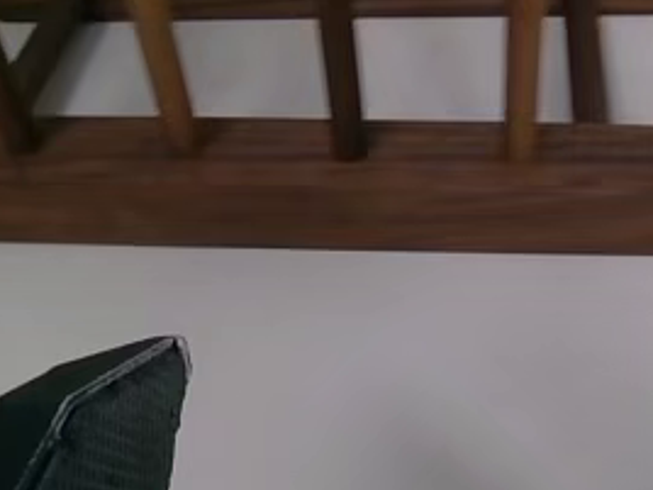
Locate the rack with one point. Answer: (276,181)
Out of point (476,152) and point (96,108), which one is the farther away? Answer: point (96,108)
